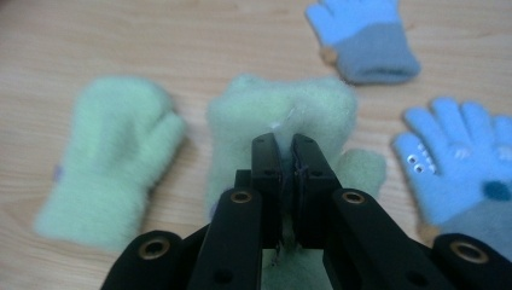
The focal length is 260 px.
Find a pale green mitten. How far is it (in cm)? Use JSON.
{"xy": [128, 129], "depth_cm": 16.3}
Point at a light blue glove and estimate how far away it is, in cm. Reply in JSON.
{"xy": [455, 152], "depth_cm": 16.5}
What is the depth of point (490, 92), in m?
0.20
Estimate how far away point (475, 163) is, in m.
0.16
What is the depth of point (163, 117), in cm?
17.0
